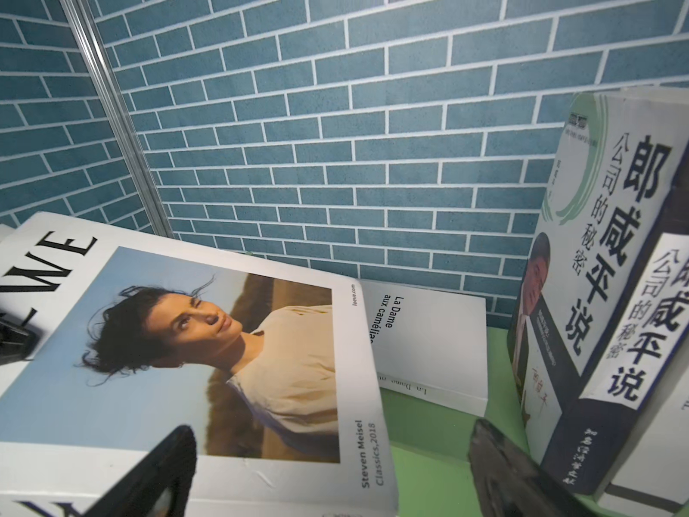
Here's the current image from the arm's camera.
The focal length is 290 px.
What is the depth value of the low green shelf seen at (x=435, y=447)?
28.8 cm.

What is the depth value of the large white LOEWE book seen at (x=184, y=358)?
16.9 cm.

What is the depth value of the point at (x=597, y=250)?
21.0 cm.

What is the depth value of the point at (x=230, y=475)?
13.1 cm.

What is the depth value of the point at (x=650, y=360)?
18.7 cm.

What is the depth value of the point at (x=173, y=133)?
67.2 cm.

